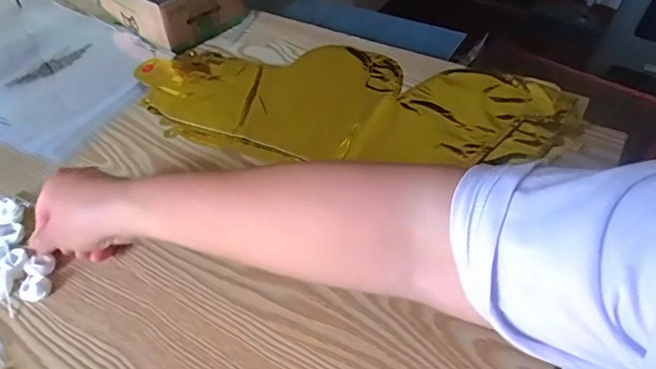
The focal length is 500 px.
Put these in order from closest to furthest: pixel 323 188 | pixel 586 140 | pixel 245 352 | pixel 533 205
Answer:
pixel 533 205
pixel 323 188
pixel 245 352
pixel 586 140

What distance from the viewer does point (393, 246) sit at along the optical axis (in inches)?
11.04

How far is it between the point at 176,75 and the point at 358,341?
38.8cm

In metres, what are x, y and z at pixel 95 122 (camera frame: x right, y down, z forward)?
(-0.262, -0.071, 0.558)

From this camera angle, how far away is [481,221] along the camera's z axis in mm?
251

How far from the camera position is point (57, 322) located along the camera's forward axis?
39.1 cm

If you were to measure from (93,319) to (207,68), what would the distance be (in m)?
0.32

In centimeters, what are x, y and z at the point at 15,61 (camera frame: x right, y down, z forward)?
(-40.7, -16.1, 63.8)

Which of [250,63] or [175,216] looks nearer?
[175,216]

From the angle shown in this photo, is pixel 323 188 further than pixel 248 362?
No

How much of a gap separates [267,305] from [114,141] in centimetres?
27.1

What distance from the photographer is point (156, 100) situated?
0.57 m

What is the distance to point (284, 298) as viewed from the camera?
0.39 meters

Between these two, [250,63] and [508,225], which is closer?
[508,225]

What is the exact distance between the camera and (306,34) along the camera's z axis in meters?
0.66

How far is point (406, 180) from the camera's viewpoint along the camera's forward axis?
281 millimetres

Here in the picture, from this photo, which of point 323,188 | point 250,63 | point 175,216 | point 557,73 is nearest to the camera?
point 323,188

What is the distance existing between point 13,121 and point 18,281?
23.6 cm

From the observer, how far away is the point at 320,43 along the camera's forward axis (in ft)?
2.13

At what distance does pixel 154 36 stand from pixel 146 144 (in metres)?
0.19

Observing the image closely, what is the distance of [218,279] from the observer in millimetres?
410

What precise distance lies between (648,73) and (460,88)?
1733 millimetres

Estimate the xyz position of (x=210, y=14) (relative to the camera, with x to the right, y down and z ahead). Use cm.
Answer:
(-15.2, -21.9, 63.0)
